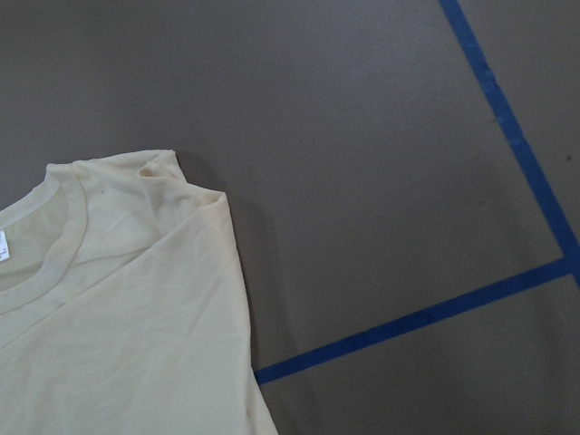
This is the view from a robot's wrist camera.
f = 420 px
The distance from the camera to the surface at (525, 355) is two hundred forty-seven millimetres.
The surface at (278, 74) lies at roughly three hundred millimetres from the camera.
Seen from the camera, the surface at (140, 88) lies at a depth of three hundred twenty-nine millimetres.
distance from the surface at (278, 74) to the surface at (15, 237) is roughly two hundred fifty-six millimetres
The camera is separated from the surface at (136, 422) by two hundred ninety-two millimetres.
